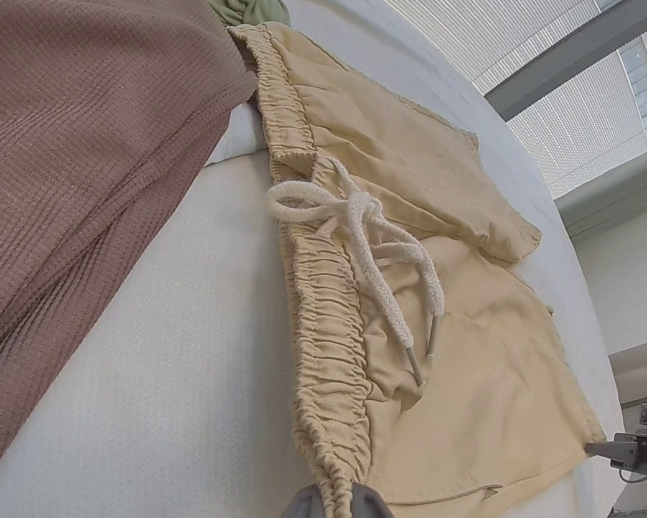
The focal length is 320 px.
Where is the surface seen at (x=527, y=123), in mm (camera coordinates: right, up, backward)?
(967, 690, -1379)

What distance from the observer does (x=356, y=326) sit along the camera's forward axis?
0.127 meters

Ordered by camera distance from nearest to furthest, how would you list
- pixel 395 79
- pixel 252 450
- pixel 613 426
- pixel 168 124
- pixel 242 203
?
pixel 252 450 → pixel 168 124 → pixel 242 203 → pixel 395 79 → pixel 613 426

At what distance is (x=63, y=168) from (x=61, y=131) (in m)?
0.016

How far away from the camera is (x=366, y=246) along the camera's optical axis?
143mm

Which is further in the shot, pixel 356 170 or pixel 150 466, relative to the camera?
pixel 356 170

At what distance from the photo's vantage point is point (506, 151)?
82.9cm

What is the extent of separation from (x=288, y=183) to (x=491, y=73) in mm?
1608

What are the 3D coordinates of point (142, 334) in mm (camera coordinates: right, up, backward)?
(-71, -27, -114)

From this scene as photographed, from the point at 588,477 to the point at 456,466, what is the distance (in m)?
0.435

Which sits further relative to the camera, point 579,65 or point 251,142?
point 579,65

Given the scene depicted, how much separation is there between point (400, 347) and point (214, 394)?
81 millimetres

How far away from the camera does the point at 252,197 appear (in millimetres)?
184

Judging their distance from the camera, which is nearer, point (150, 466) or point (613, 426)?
point (150, 466)

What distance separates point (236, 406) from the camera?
0.121 meters

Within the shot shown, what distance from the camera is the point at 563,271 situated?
0.688m

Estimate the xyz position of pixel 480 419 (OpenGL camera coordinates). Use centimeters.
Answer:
(10.7, -10.5, -18.6)

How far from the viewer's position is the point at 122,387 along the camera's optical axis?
0.326 ft

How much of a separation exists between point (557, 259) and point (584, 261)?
1.500m

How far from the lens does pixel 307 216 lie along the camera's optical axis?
0.148m

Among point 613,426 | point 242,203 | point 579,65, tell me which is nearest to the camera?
point 242,203

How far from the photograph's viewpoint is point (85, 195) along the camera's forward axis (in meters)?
0.104

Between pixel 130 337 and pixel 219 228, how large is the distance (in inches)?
2.75
